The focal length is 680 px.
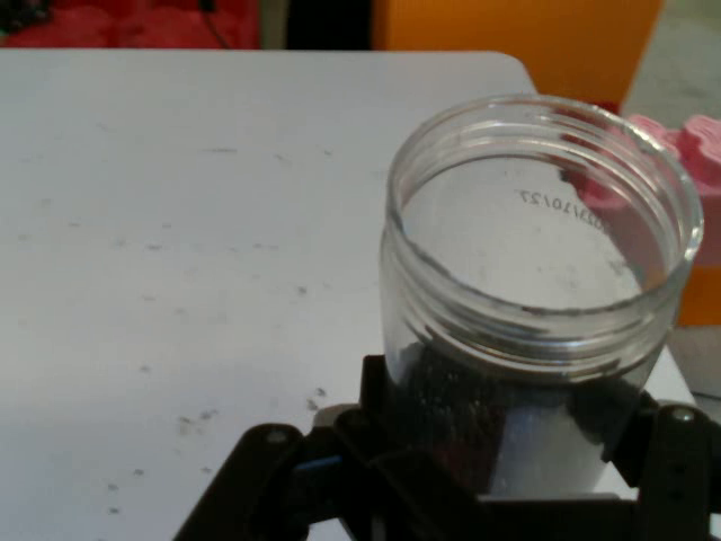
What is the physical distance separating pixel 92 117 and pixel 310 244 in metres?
0.242

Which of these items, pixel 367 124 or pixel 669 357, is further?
pixel 367 124

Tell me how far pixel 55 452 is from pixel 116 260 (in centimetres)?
14.7

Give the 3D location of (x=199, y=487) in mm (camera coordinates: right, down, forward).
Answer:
(-87, 117, 370)

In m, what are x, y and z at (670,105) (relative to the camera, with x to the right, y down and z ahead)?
(0.748, -0.399, 1.662)

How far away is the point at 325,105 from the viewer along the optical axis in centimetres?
63.0

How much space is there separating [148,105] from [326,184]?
18.9 cm

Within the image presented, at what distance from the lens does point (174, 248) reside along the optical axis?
1.614 feet

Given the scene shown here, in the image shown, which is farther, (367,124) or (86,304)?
(367,124)

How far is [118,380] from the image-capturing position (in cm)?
41.3

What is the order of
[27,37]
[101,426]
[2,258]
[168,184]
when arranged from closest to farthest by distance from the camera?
[101,426] → [2,258] → [168,184] → [27,37]

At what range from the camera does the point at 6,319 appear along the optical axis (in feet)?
1.440

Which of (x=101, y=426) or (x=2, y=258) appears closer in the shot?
(x=101, y=426)

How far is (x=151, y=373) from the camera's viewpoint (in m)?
0.418

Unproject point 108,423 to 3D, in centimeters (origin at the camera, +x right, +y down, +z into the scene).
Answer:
(-14.4, 8.8, 39.3)

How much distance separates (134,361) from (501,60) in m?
0.483

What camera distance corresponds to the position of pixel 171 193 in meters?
0.533

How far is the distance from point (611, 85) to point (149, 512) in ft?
2.304

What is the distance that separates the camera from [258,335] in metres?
0.442

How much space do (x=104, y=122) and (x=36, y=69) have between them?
11.3 cm

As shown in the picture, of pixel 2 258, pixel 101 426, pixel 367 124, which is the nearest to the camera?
pixel 101 426

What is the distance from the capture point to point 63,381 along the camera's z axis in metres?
0.410

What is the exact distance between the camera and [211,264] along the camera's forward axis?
1.584 feet
